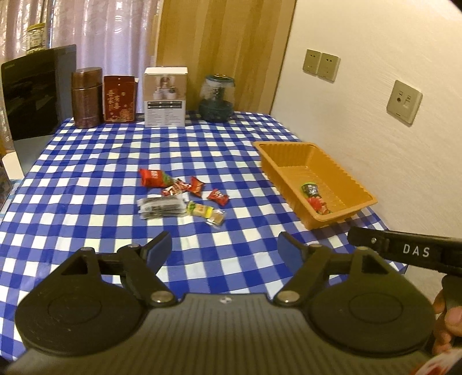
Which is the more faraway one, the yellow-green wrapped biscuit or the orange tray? orange tray
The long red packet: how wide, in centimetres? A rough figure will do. 4
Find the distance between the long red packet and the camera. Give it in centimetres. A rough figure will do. 43
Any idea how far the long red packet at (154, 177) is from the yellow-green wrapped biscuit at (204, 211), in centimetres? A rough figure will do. 13
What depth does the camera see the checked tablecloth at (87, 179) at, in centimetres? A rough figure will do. 42
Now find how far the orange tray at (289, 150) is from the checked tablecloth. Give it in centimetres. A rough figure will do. 51
